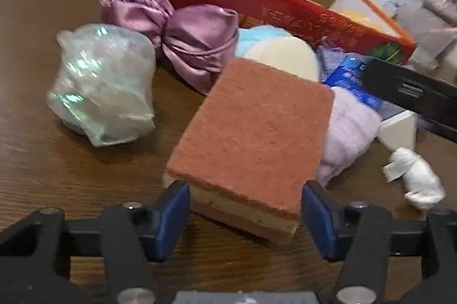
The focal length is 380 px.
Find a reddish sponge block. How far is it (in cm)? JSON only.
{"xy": [248, 152], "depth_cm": 18.5}
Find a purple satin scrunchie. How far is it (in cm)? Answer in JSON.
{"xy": [197, 38], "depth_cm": 27.0}
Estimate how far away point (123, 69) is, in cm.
18.6
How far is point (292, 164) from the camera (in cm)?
18.5
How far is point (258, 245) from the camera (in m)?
0.19
